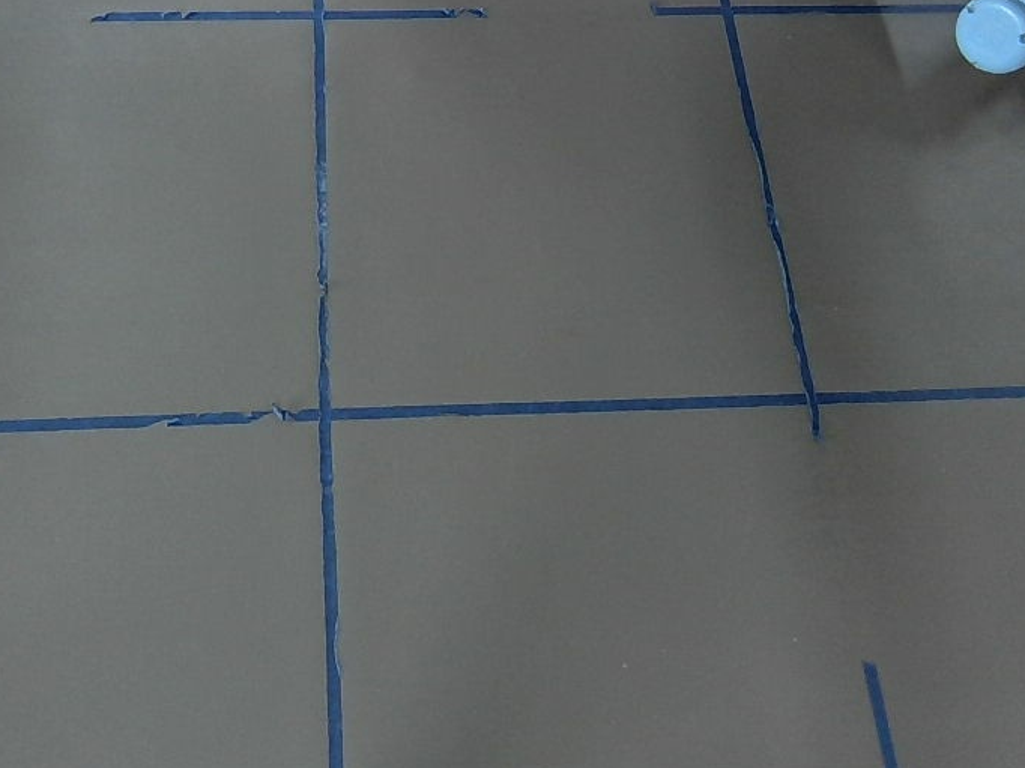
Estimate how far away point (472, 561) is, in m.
0.792
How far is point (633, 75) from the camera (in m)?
0.983
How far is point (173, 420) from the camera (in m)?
0.827
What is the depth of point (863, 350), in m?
0.878
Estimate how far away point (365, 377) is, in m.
0.846
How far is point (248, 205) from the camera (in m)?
0.914
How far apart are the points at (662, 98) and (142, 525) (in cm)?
59.9
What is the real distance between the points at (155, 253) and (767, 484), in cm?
53.8
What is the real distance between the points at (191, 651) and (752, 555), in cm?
43.3
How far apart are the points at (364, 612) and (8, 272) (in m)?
0.410
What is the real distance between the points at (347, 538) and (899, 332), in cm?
50.0
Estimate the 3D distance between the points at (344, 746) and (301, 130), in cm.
51.5
